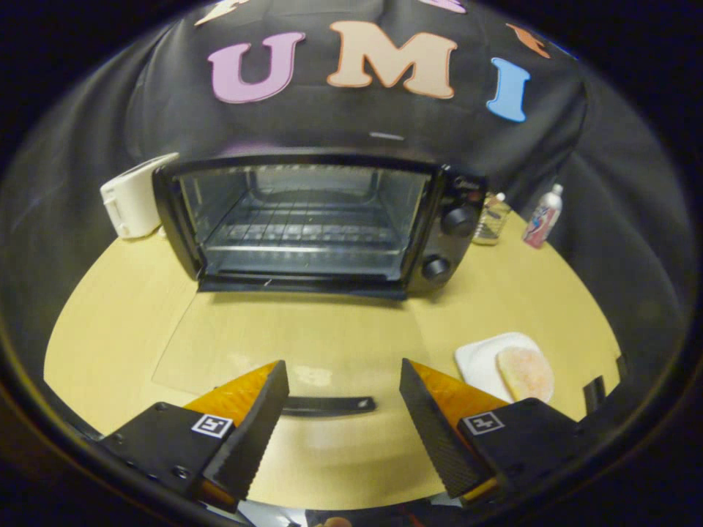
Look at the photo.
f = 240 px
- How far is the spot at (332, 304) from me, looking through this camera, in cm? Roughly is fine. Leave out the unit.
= 31
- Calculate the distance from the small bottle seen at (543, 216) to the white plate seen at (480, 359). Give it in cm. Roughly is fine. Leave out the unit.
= 47
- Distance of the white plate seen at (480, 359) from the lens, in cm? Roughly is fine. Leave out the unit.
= 24
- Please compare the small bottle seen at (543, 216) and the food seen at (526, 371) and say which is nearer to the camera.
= food
